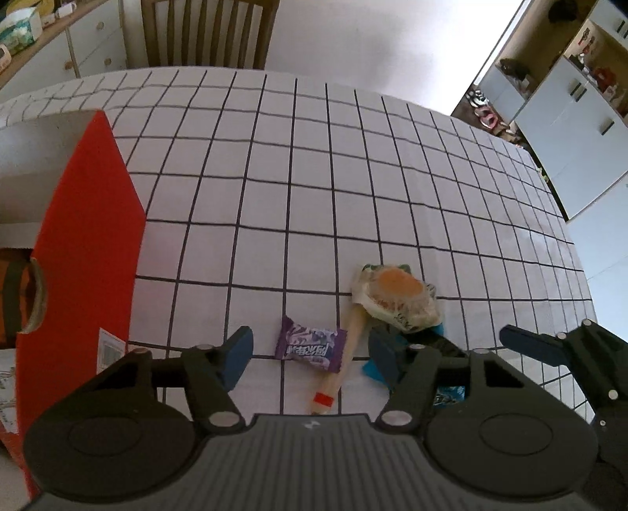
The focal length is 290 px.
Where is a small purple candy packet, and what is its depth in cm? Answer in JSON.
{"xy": [310, 348], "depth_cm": 17.2}
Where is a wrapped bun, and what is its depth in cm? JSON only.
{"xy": [397, 299], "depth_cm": 17.6}
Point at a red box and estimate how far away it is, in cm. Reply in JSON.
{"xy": [86, 252], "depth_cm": 10.8}
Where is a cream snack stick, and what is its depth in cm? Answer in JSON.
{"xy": [340, 374], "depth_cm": 17.2}
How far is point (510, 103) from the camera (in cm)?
170.5
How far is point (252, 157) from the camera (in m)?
0.238
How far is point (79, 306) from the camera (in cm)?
10.0
